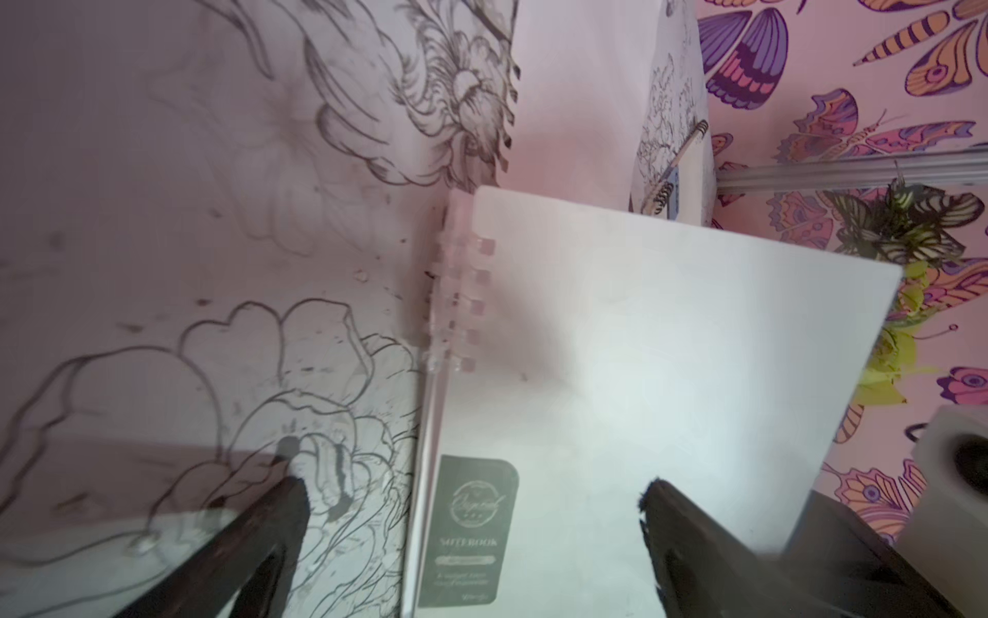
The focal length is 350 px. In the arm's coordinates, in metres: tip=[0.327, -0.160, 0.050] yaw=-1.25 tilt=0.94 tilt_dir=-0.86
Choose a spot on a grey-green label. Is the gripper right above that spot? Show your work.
Grey-green label: at (475, 483)
Going straight down, the gripper lands at: (389, 448)
Error right in the picture ≈ 0.023 m
Error up in the picture ≈ -0.016 m
Picture right, in the arm's axes = (cos(yaw), sin(yaw)) = (cos(-1.25), sin(-1.25)) = (0.315, -0.949)
Picture up, in the arm's axes = (-sin(yaw), cos(yaw)) = (0.949, 0.315)
Move = error right × picture right + error up × picture up = 0.023 × (0.315, -0.949) + (-0.016) × (0.949, 0.315) = (-0.008, -0.027) m
Target = tip + move = (0.327, -0.160) + (-0.008, -0.027) = (0.319, -0.187) m
Length of the move = √((-0.008)² + (-0.027)²) = 0.028 m
Lined up (within 0.02 m)? 0.028 ≥ 0.02, so no
